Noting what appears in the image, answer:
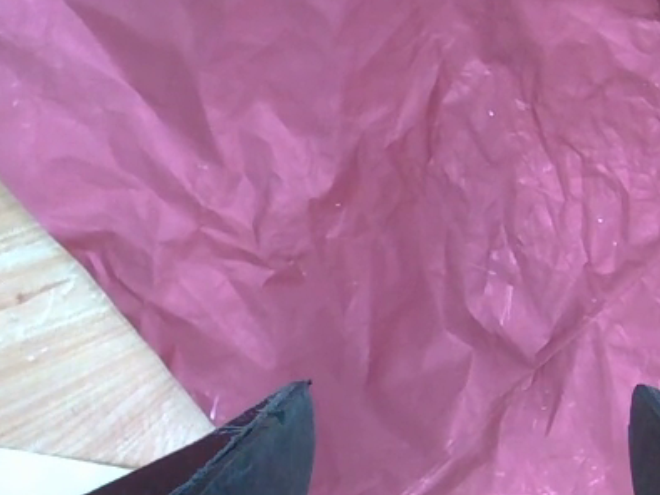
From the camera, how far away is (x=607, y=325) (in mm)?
310

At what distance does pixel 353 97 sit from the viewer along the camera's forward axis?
0.326 m

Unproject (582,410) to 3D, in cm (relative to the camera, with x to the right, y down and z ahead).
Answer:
(11.1, 7.2, 30.2)

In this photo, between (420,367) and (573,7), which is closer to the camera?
(420,367)

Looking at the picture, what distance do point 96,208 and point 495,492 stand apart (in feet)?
0.649

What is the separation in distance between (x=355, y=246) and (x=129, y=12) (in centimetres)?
12.4

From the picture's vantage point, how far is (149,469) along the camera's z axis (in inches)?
3.98

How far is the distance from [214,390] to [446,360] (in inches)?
3.83

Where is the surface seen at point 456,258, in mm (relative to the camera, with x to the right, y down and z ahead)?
(56, 5, 315)

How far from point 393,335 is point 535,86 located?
5.21 inches

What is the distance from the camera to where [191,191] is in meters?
0.315

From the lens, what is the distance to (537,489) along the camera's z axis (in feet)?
0.967

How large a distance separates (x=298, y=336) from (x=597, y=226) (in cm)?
14.3

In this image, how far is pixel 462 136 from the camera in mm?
324

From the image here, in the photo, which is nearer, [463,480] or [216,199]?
[463,480]

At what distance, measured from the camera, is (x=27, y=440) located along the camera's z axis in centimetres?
30.7

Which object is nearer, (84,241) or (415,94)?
(84,241)

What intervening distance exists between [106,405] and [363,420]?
10.3 cm

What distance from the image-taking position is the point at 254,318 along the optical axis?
12.33 inches

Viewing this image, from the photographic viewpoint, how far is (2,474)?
0.999 feet

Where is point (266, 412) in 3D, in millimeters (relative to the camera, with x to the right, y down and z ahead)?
(-10, 28, 125)
